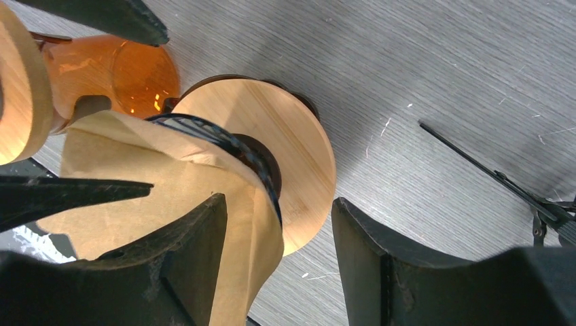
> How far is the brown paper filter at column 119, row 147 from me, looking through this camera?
4.7 inches.
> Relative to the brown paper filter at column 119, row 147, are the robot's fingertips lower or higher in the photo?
Lower.
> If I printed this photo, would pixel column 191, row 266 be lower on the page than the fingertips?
Yes.
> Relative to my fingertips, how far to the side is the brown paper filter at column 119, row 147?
Left: 2.6 inches.
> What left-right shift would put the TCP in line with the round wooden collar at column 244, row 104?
Left: 0.8 inches.
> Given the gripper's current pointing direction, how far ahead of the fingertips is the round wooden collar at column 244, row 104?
2.2 inches.
